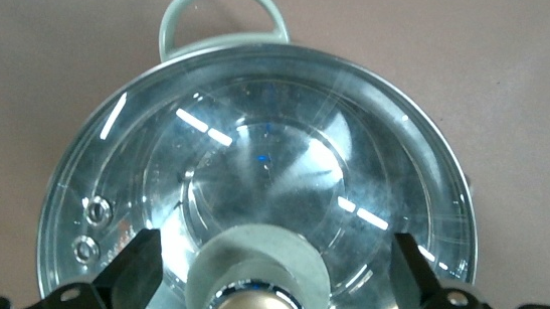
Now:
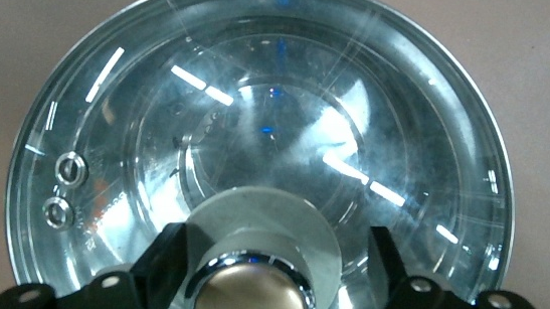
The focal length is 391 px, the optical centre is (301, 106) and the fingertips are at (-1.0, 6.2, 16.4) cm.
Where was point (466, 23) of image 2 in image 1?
[438, 62]
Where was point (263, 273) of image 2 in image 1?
[264, 298]
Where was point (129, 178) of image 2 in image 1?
[137, 214]
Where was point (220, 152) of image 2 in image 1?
[220, 186]
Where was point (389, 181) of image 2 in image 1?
[373, 207]
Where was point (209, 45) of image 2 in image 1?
[210, 91]
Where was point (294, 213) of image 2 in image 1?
[289, 246]
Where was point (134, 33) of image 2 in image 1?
[149, 92]
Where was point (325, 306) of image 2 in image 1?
out of view
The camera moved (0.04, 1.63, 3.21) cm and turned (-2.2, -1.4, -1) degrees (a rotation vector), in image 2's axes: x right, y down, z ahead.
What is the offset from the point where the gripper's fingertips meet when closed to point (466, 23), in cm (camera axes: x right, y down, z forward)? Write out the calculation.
In image 1: (438, 62)
Lens distortion: small
With the camera's turn undone = (438, 62) rotated by (2.2, 1.4, 1) degrees = (450, 49)
Parallax in y = 49 - 23 = 26 px
Pixels from centre = 49 - 106 = -57 px
Depth = (focal length * move down - pixels from centre * move ahead) / parallax = (391 * 1.63 - (-57) * 3.21) / 26 = (637.33 - (-182.97)) / 26 = 820.3 / 26 = 31.5 cm
Right of the camera = (x - centre x) * depth / focal length = (466 - 301) * 31.5 / 391 = 13.3 cm
Down from the camera = (y - centre y) * depth / focal length = (23 - 106) * 31.5 / 391 = -6.7 cm
From the fingertips = (right, down, depth) - fingertips = (13.3, -6.7, 31.5) - (-1.0, 6.2, 16.4) = (14.3, -12.9, 15.1) cm
Between the fingers? no
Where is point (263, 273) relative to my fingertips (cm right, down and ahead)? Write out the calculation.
In image 1: (264, 298)
Lens distortion: small
With the camera's turn undone = (264, 298) rotated by (2.2, 1.4, 1) degrees = (271, 279)
Parallax in x = 271 - 263 = 8 px, too small to triangulate
Depth ~ 12.8 cm
Right of the camera = (x - centre x) * depth / focal length = (263 - 301) * 12.8 / 391 = -1.2 cm
Down from the camera = (y - centre y) * depth / focal length = (273 - 106) * 12.8 / 391 = 5.5 cm
From the fingertips = (right, down, depth) - fingertips = (-1.2, 5.5, 12.8) - (-1.0, 6.2, 16.4) = (-0.2, -0.7, -3.6) cm
Between the fingers? maybe
